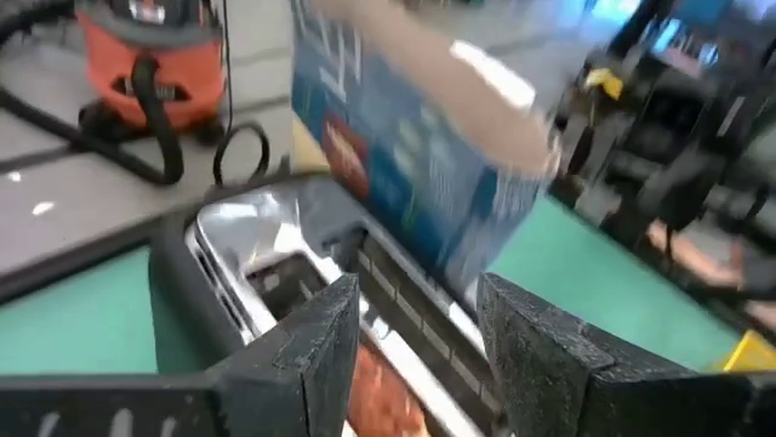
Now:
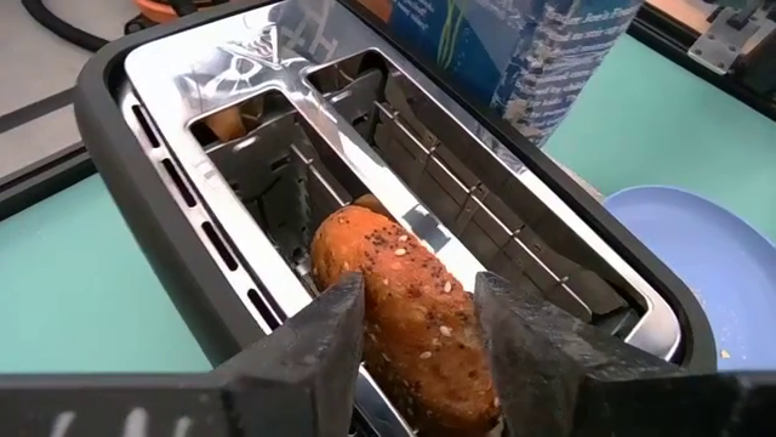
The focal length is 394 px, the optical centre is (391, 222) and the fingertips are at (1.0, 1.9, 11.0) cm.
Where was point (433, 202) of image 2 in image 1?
[396, 322]
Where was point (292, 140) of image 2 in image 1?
[304, 277]
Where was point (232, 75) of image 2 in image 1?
[271, 240]
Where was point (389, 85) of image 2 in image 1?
[368, 241]
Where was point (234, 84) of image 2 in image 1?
[274, 246]
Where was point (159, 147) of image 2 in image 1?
[217, 286]
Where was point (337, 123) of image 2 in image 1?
[337, 269]
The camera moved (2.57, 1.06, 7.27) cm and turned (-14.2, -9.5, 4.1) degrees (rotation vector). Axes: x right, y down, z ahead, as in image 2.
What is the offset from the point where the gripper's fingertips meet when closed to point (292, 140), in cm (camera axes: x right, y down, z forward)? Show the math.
In image 1: (304, 277)
Lens distortion: small
Without the rotation = (304, 277) rotated by (14.2, 9.5, -4.1) degrees = (372, 182)
Disparity in x = 372 − 292 = 80 px
Pixels from centre = 372 − 391 = -19 px
Depth = (focal length × move right − pixels from centre × move ahead) ÷ disparity = (394 × 2.57 − (-19) × 7.27) ÷ 80 = (1012.58 − (-138.13)) ÷ 80 = 1150.71 ÷ 80 = 14.4 cm
Right of the camera = (x − centre x) × depth ÷ focal length = (292 − 391) × 14.4 ÷ 394 = -3.6 cm
Down from the camera = (y − centre y) × depth ÷ focal length = (140 − 222) × 14.4 ÷ 394 = -3.0 cm
Offset = (right, down, depth) − fingertips = (-3.6, -3.0, 14.4) − (1.0, 1.9, 11.0) = (-4.6, -4.9, 3.4) cm
Between the fingers? no
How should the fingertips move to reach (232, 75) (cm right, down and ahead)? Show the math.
In image 1: (271, 240)
Lens distortion: small
Without the rotation = (271, 240) rotated by (14.2, 9.5, -4.1) degrees = (336, 148)
Disparity in x = 336 − 232 = 104 px
Pixels from centre = 336 − 391 = -55 px
Depth = (focal length × move right − pixels from centre × move ahead) ÷ disparity = (394 × 2.57 − (-55) × 7.27) ÷ 104 = (1012.58 − (-399.85)) ÷ 104 = 1412.43 ÷ 104 = 13.6 cm
Right of the camera = (x − centre x) × depth ÷ focal length = (232 − 391) × 13.6 ÷ 394 = -5.5 cm
Down from the camera = (y − centre y) × depth ÷ focal length = (75 − 222) × 13.6 ÷ 394 = -5.1 cm
Offset = (right, down, depth) − fingertips = (-5.5, -5.1, 13.6) − (1.0, 1.9, 11.0) = (-6.5, -7.0, 2.6) cm
Between the fingers? no
